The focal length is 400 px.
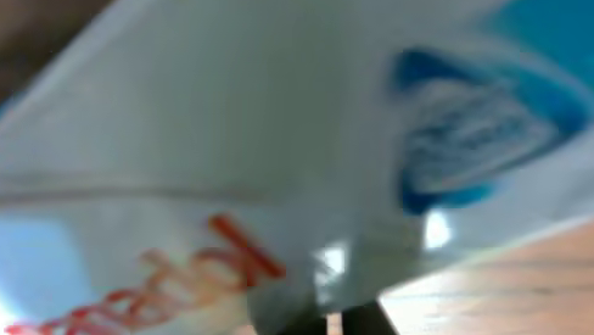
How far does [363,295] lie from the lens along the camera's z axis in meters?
0.089

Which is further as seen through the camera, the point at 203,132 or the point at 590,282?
the point at 590,282

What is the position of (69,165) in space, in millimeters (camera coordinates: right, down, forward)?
(-37, 0, 67)

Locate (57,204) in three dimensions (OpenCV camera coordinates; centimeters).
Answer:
(-4.2, 0.6, 7.2)

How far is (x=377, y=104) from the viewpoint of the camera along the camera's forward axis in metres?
0.059

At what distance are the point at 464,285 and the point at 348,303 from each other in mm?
42

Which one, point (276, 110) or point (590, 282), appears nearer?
point (276, 110)

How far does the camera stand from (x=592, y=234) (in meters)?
0.086

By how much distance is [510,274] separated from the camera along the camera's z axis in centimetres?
9.6

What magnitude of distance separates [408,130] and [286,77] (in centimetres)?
2.1

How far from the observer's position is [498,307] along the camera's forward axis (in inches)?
4.24

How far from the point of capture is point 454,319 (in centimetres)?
11.2

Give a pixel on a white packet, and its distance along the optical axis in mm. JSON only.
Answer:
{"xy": [302, 143], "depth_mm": 64}

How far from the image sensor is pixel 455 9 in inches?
1.98

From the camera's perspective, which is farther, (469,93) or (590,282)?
(590,282)

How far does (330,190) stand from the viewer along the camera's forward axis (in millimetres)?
70

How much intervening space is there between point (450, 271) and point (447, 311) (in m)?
0.021
